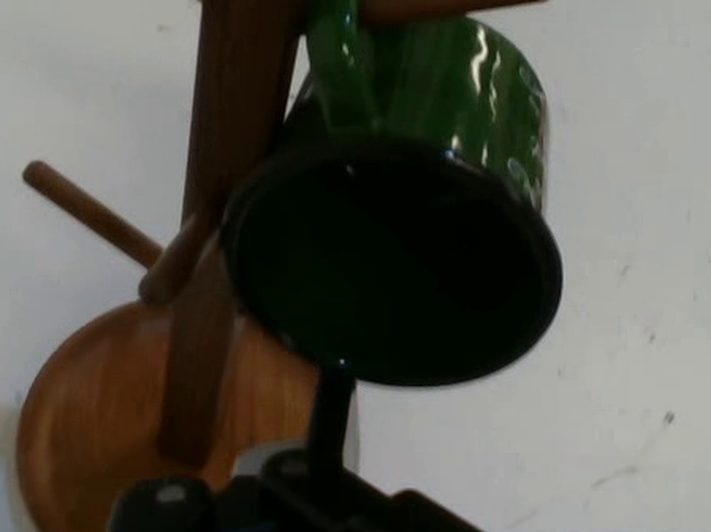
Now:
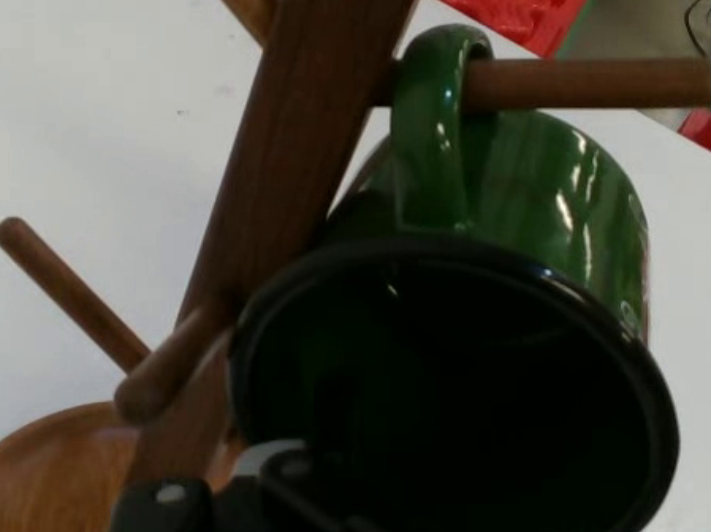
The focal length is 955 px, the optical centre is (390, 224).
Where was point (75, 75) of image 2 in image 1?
[57, 9]
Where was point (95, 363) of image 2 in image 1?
[128, 268]
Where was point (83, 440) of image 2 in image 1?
[129, 334]
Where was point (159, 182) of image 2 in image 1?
[152, 99]
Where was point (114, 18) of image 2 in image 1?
out of view
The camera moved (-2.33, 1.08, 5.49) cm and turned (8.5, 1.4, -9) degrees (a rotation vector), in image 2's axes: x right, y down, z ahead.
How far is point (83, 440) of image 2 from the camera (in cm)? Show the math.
Same point in image 1: (129, 334)
Lens distortion: small
Corrected for the turn = (129, 334) rotated by (-8.5, -1.4, 9) degrees = (71, 436)
Parallax in x = 71 - 83 = -12 px
Pixels from centre = 71 - 390 = -319 px
Depth = (focal length * move right - pixels from centre * move ahead) / parallax = (955 * (-2.33) - (-319) * 5.49) / (-12) = (-2225.15 - (-1751.31)) / (-12) = -473.84 / (-12) = 39.5 cm
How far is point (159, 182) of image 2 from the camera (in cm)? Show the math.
Same point in image 1: (152, 99)
Lens distortion: small
Corrected for the turn = (152, 99) rotated by (-8.5, -1.4, 9) degrees = (141, 203)
Parallax in y = 203 - 182 = 21 px
Pixels from centre = 203 - 224 = -21 px
Depth = (focal length * move down - pixels from centre * move ahead) / parallax = (955 * 1.08 - (-21) * 5.49) / 21 = (1031.4 - (-115.29)) / 21 = 1146.69 / 21 = 54.6 cm
